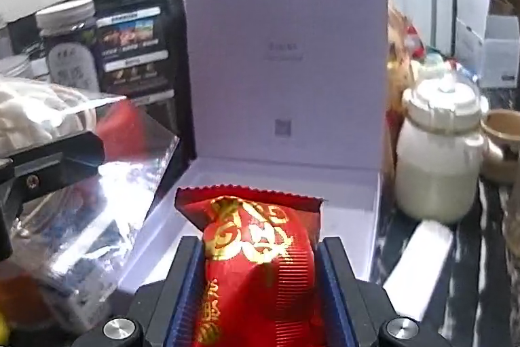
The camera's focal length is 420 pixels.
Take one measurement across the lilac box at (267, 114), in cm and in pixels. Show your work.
True span ≈ 21.7 cm
Edge pixels: (193, 114), (383, 114)
Apparent span = 383 - 193 = 190 px
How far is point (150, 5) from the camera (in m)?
0.467
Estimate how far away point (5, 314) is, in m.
0.319
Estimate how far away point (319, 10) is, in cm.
40.5
